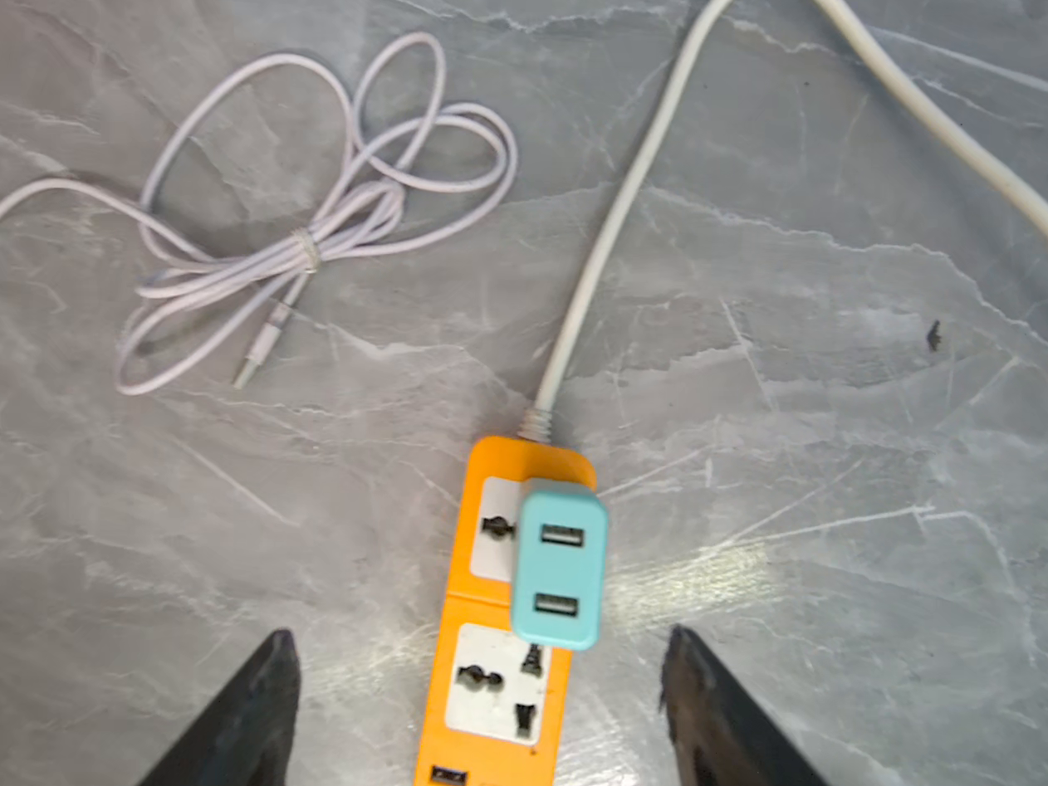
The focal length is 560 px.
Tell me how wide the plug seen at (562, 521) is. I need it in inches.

approx. 1.0in

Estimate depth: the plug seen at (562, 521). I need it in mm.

approx. 164mm

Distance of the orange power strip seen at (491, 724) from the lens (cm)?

approx. 20.0cm

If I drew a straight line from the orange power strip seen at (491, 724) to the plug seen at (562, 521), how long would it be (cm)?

approx. 8.9cm

